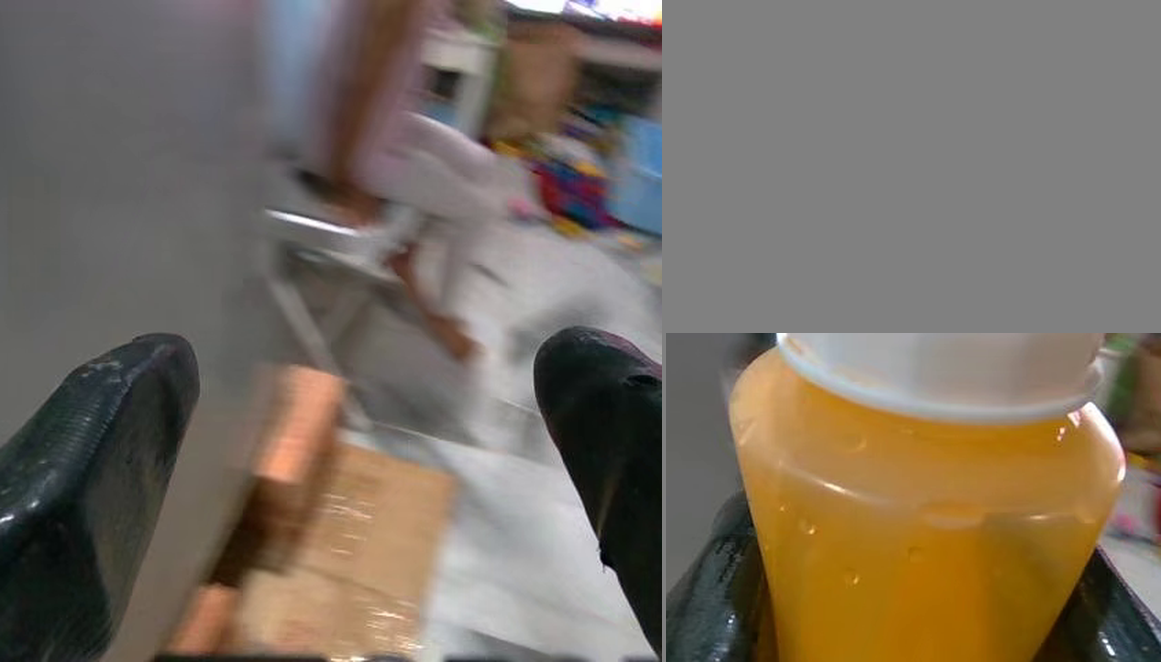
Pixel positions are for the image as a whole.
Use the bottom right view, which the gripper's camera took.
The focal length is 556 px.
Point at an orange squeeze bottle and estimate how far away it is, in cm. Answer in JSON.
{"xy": [920, 574], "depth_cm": 5.6}
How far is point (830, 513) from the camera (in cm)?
5.5
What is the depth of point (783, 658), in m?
0.069
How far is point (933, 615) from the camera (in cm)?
5.8
